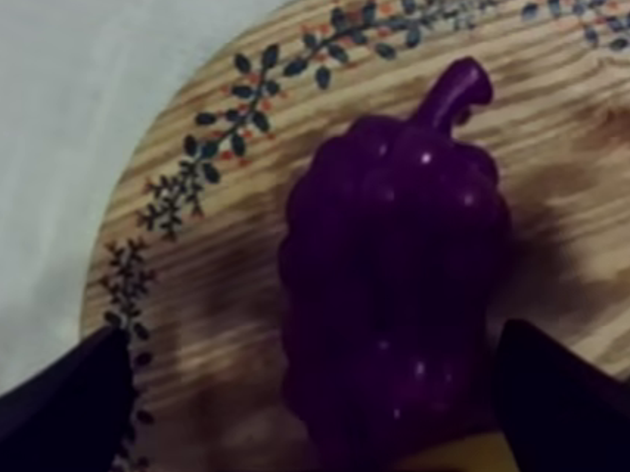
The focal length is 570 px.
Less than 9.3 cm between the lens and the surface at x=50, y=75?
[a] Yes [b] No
b
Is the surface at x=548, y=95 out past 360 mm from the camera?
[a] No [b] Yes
a
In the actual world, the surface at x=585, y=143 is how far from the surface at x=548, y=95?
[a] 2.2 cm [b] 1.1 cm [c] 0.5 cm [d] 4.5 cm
a
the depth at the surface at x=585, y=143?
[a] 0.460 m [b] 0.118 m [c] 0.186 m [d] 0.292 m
c
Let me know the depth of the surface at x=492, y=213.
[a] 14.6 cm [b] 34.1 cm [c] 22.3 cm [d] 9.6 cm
a
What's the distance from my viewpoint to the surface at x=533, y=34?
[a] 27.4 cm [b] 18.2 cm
b
